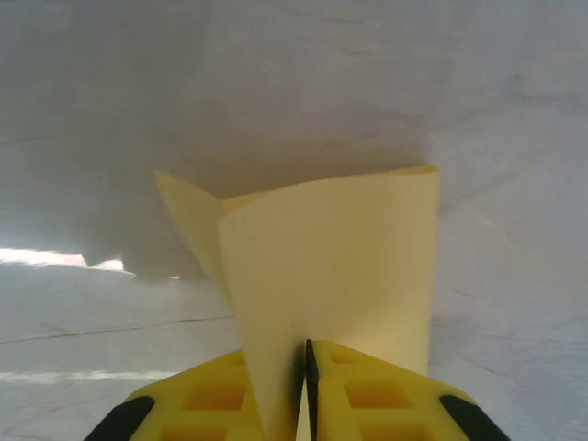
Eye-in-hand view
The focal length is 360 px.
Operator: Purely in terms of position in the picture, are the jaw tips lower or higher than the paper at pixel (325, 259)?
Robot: lower
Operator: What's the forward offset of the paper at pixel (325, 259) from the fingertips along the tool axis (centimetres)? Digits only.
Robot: 3.0
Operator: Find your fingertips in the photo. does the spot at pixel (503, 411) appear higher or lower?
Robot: lower
